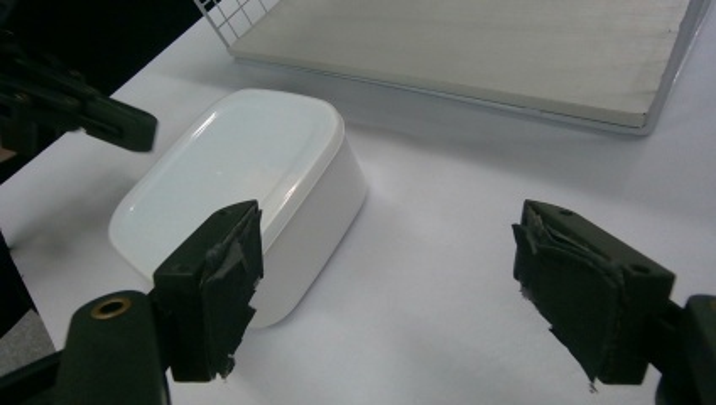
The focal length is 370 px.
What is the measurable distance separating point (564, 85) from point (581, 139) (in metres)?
0.03

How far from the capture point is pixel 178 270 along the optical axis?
0.07 meters

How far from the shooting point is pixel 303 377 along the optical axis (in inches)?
7.30

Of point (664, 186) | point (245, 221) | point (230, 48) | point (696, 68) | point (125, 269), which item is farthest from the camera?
point (230, 48)

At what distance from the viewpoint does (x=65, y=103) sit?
22.0 centimetres

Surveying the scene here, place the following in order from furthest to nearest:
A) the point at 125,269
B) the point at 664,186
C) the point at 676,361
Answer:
the point at 125,269, the point at 664,186, the point at 676,361

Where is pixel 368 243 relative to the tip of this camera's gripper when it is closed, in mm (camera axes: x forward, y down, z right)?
(105, 18, -2)

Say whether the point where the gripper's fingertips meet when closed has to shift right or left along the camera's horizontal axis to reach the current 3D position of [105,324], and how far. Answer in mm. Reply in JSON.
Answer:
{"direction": "left", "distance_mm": 51}

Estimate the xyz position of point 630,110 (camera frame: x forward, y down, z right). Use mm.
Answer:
(188, -47, 141)

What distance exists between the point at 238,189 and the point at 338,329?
9.0 cm

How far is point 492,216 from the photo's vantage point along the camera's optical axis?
0.20 m

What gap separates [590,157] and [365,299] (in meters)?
0.14

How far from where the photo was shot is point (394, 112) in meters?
0.27

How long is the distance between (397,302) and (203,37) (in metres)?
0.46

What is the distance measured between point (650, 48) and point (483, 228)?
0.463ft

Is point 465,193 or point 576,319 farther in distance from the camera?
point 465,193

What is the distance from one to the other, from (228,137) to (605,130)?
0.707 feet

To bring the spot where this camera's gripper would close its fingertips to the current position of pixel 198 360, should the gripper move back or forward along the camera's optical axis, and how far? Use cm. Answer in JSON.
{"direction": "back", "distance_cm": 4.3}

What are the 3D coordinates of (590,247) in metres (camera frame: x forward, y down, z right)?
(0.072, 0.009, 0.046)

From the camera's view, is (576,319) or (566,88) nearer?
(576,319)

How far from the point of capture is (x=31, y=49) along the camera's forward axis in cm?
23.9

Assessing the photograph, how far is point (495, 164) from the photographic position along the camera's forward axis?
0.715 ft

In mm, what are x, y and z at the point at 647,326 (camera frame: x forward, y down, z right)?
(65, 22, 52)

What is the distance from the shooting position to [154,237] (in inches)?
7.40

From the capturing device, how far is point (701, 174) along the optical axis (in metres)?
0.17

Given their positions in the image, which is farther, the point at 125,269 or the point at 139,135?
the point at 125,269

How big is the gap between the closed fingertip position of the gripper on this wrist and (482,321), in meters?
0.09
